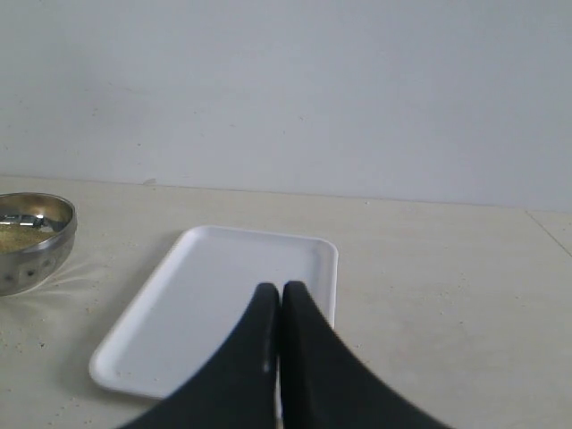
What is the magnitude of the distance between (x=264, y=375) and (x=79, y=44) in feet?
2.155

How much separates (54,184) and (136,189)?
13.0 cm

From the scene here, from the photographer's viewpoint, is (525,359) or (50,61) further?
(50,61)

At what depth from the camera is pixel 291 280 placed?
494mm

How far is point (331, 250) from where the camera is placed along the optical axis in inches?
21.33

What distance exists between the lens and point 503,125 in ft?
2.089

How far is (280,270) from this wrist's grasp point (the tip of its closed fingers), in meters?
0.395

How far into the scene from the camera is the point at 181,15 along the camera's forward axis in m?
0.591

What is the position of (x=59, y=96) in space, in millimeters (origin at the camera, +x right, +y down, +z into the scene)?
(-331, -147, 655)

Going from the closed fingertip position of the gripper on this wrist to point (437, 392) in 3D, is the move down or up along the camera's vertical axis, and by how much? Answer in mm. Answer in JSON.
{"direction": "down", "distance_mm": 131}

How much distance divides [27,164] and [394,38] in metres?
0.595

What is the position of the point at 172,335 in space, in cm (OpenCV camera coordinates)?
(-10.2, 12.9, 40.8)

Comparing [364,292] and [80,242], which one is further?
[80,242]

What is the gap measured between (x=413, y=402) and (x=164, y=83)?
51.1 centimetres

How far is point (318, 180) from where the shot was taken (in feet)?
2.286

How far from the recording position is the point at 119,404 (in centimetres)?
34.2

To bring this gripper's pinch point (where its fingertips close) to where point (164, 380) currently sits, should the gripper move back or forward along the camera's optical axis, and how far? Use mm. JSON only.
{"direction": "forward", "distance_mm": 243}

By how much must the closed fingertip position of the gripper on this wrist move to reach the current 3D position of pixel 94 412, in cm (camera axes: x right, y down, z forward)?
(-14.2, 13.1, 21.5)

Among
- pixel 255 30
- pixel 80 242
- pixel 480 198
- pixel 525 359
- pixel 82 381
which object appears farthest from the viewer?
pixel 480 198

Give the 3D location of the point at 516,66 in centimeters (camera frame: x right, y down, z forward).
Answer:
(31.1, -17.3, 59.6)

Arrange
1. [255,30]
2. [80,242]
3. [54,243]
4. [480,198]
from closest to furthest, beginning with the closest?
[54,243] → [80,242] → [255,30] → [480,198]

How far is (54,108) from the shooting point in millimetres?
665

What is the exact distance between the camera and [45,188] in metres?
0.691

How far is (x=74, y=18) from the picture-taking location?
60.1 centimetres

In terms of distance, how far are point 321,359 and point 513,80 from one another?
2.088ft

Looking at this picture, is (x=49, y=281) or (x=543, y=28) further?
(x=543, y=28)

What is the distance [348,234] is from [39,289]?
36.9 centimetres
